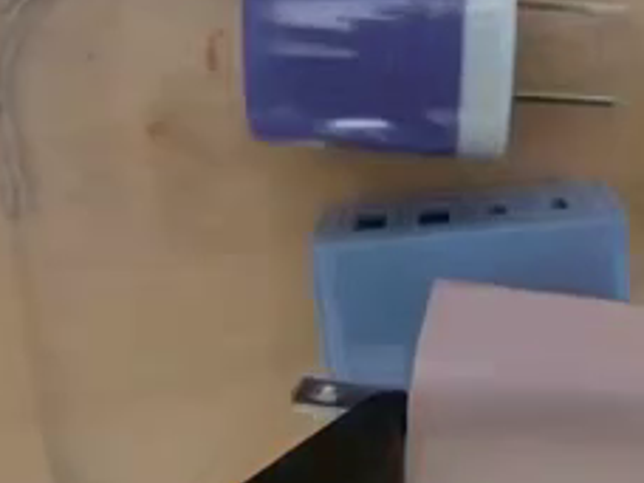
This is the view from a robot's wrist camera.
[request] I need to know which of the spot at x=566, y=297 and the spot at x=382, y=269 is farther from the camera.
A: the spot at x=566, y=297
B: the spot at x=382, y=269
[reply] B: the spot at x=382, y=269
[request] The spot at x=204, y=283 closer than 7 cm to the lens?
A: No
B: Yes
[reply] A: No
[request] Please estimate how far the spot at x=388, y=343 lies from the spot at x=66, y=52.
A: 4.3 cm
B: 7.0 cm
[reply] B: 7.0 cm
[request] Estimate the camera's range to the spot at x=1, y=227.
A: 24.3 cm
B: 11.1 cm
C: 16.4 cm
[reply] C: 16.4 cm
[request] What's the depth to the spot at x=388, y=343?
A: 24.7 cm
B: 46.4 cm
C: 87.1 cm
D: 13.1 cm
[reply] D: 13.1 cm
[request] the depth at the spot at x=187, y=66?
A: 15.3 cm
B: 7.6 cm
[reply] A: 15.3 cm
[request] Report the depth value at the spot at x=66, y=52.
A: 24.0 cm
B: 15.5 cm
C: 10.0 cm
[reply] B: 15.5 cm
